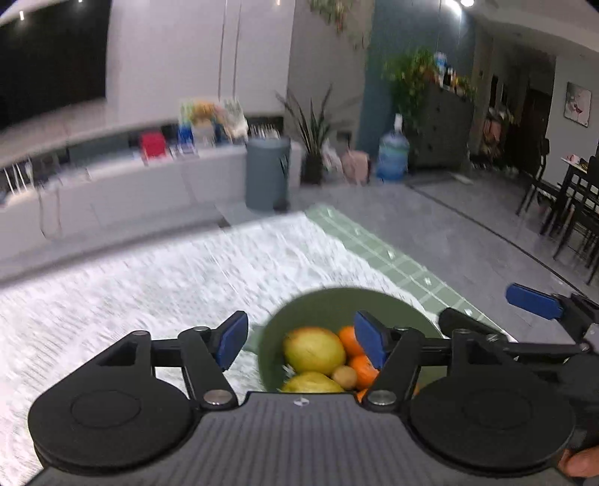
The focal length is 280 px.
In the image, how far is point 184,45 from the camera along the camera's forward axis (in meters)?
1.215

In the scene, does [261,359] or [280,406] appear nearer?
[280,406]

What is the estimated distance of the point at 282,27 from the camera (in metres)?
1.459

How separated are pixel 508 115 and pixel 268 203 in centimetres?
488.3

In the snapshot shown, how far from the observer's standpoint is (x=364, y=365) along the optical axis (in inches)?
11.23

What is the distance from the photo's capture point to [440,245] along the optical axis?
4.820 ft

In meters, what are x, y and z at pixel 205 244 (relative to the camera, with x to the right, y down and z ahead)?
(-0.185, -0.010, 0.521)

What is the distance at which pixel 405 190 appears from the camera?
2.180 metres

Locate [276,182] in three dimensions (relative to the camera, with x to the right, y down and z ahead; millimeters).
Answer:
(-134, -374, 1518)

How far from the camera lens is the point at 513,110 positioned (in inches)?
138.38

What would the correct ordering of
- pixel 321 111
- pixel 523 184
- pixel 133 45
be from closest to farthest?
pixel 133 45 < pixel 321 111 < pixel 523 184

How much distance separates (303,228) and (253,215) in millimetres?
997

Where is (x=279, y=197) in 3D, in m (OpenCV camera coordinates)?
(-0.120, -0.297, 1.586)

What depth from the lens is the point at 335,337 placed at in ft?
0.972

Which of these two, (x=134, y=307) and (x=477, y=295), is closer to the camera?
(x=134, y=307)

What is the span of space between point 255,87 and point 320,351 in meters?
1.825

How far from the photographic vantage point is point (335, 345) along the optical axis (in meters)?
0.287

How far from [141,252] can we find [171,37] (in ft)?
4.838

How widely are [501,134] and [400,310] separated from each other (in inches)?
202.10

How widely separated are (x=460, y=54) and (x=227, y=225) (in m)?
3.558

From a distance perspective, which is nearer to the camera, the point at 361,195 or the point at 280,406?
the point at 280,406

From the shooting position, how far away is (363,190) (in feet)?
6.711

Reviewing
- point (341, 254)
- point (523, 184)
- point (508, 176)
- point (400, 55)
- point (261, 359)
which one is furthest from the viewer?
point (508, 176)
